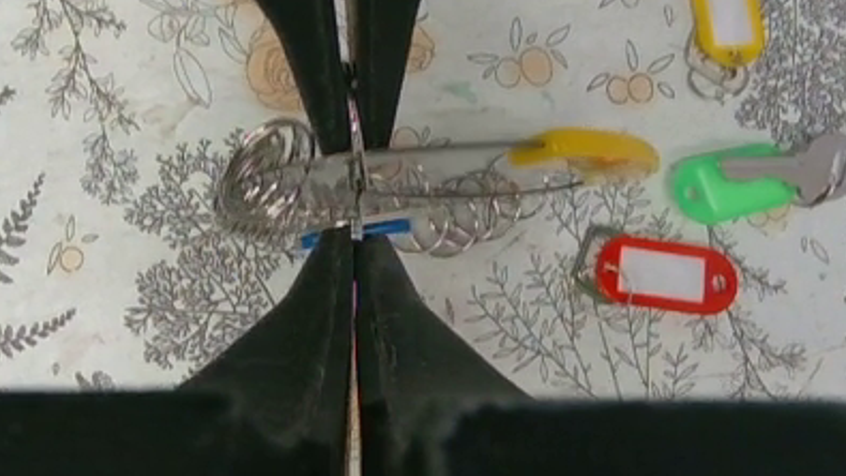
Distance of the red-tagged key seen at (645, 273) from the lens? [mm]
Its depth is about 270 mm.
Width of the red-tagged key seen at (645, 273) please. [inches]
It measures about 0.8 in.
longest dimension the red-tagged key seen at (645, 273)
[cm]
Approximately 4.9 cm.
